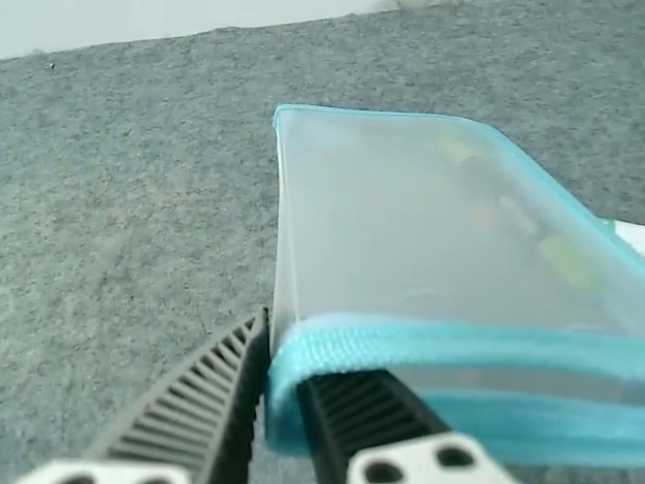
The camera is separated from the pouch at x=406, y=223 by 21.1 cm.
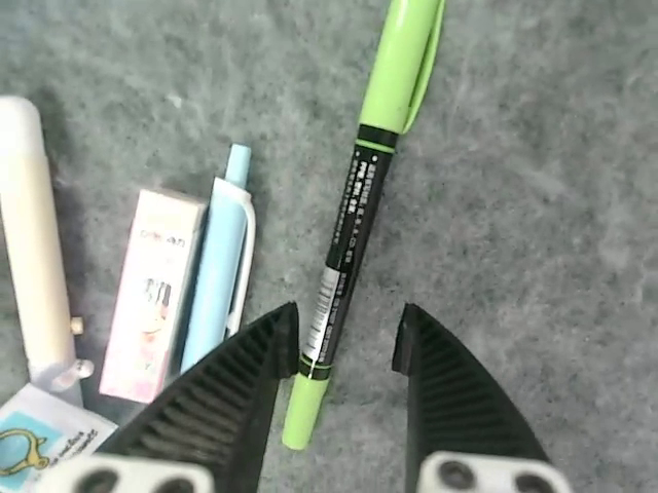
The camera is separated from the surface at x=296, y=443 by 14.4 cm.
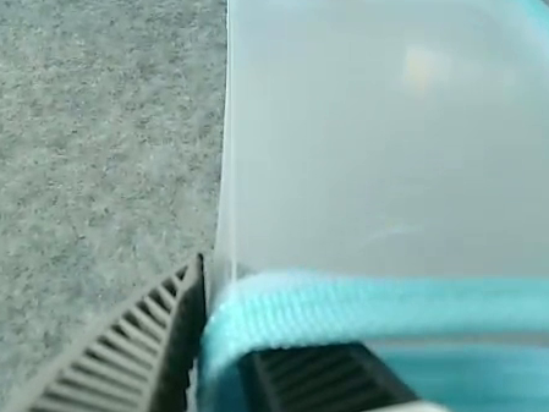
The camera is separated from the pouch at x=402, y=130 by 20.9 cm.
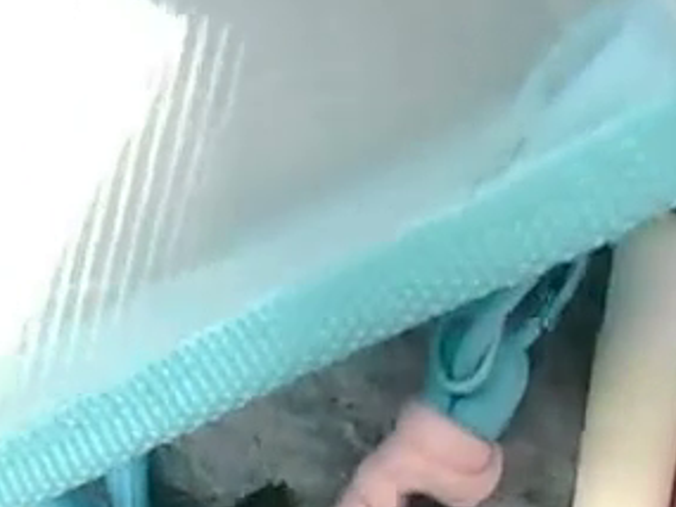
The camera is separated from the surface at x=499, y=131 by 12.5 cm.
